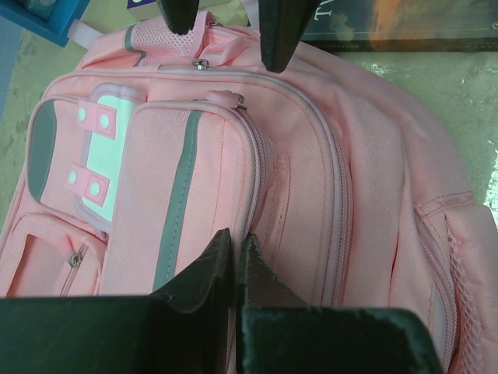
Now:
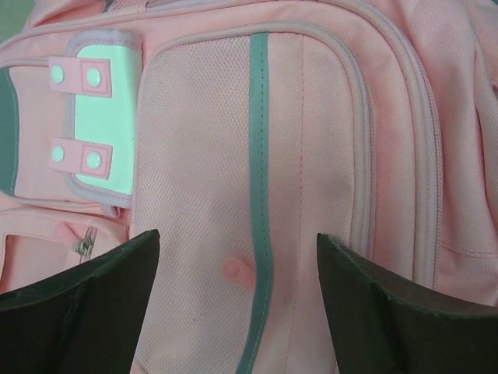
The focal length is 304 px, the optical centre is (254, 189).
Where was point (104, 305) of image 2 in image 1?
on the gripper
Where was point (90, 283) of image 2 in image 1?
on the gripper
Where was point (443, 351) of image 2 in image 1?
on the gripper
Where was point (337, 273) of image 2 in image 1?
on the gripper
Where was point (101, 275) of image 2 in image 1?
on the gripper
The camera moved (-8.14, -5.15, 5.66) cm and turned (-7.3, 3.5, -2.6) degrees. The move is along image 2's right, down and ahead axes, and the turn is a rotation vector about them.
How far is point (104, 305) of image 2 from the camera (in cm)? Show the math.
In image 1: it moves with the camera, so can't triangulate
Depth by eye ≈ 9.2 cm
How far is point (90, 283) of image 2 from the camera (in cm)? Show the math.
In image 1: it moves with the camera, so can't triangulate
Depth by eye ≈ 8.4 cm
